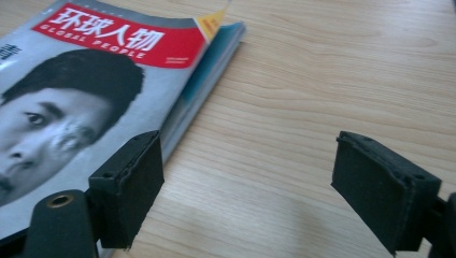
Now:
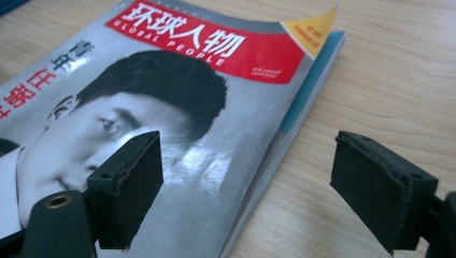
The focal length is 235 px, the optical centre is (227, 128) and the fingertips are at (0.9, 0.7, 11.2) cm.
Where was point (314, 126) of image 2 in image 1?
[218, 100]
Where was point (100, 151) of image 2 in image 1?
[25, 139]
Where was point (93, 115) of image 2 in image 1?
[18, 110]
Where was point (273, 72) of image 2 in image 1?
[182, 59]
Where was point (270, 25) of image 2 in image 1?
[185, 21]
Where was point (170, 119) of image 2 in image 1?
[93, 106]
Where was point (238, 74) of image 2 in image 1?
[154, 64]
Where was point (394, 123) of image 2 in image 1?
[281, 92]
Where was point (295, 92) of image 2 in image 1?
[192, 72]
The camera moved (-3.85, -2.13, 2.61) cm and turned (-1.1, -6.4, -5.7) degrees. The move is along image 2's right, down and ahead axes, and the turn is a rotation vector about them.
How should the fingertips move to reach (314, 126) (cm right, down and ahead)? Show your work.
In image 1: (218, 100)
Lens distortion: small
Without the rotation = (218, 100) rotated by (1.1, 6.4, 5.7) degrees = (247, 96)
Parallax in x = 247 - 314 = -67 px
Pixels from centre = 247 - 227 = 20 px
Depth = (focal length * move right - pixels from centre * move ahead) / parallax = (235 * (-3.85) - 20 * 2.61) / (-67) = (-904.75 - 52.2) / (-67) = -956.95 / (-67) = 14.3 cm
Right of the camera = (x - centre x) * depth / focal length = (314 - 227) * 14.3 / 235 = 5.3 cm
Down from the camera = (y - centre y) * depth / focal length = (126 - 128) * 14.3 / 235 = -0.1 cm
Offset = (right, down, depth) - fingertips = (5.3, -0.1, 14.3) - (0.9, 0.7, 11.2) = (4.4, -0.8, 3.1) cm
Would the fingertips close on that exact spot? no
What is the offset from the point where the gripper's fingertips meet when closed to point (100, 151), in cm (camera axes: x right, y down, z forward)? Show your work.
In image 1: (25, 139)
Lens distortion: small
Without the rotation = (25, 139) rotated by (1.1, 6.4, 5.7) degrees = (67, 117)
Parallax in y = 117 - 151 = -34 px
Pixels from centre = 117 - 128 = -11 px
Depth = (focal length * move down - pixels from centre * move ahead) / parallax = (235 * (-2.13) - (-11) * 2.61) / (-34) = (-500.55 - (-28.71)) / (-34) = -471.84 / (-34) = 13.9 cm
Right of the camera = (x - centre x) * depth / focal length = (100 - 227) * 13.9 / 235 = -7.5 cm
Down from the camera = (y - centre y) * depth / focal length = (151 - 128) * 13.9 / 235 = 1.4 cm
Offset = (right, down, depth) - fingertips = (-7.5, 1.4, 13.9) - (0.9, 0.7, 11.2) = (-8.4, 0.7, 2.7) cm
Would the fingertips close on that exact spot? no
